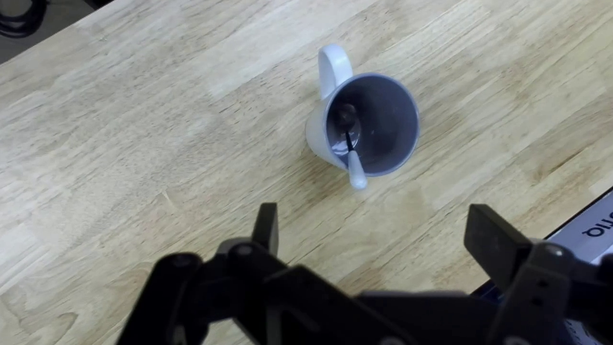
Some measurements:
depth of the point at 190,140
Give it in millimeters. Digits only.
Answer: 384
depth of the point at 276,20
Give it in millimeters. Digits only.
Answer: 390
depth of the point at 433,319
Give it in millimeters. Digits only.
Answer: 87
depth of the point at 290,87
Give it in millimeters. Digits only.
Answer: 398
